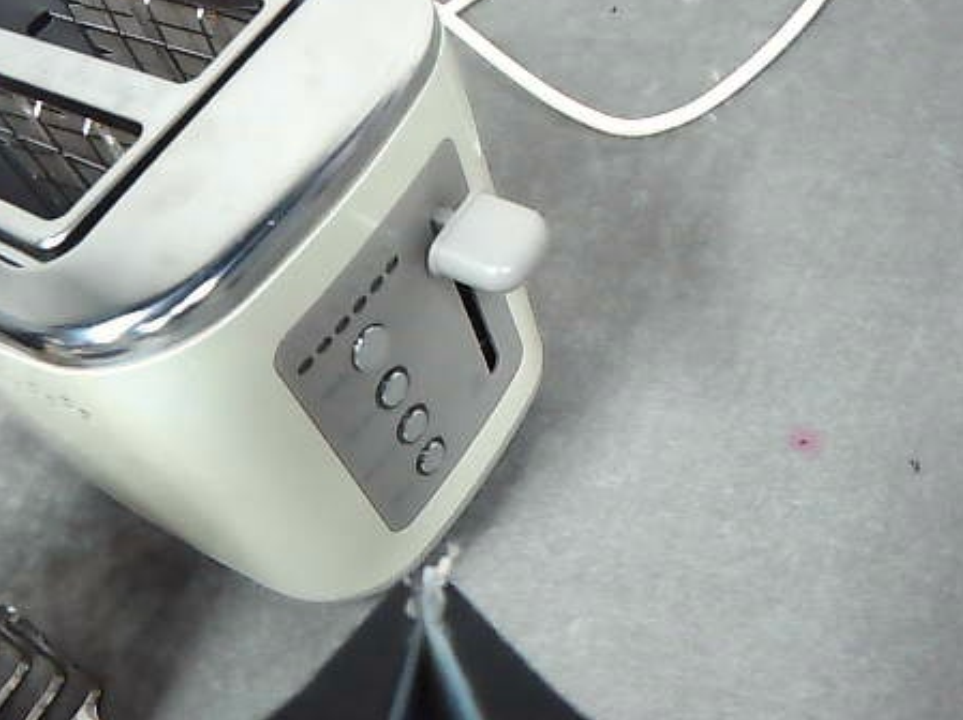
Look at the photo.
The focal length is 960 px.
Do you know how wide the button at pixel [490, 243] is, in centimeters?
2.9 centimeters
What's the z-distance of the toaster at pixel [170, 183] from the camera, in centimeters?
24.0 centimeters
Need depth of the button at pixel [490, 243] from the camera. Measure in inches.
10.3 inches
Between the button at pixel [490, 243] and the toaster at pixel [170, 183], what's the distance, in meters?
0.084 meters
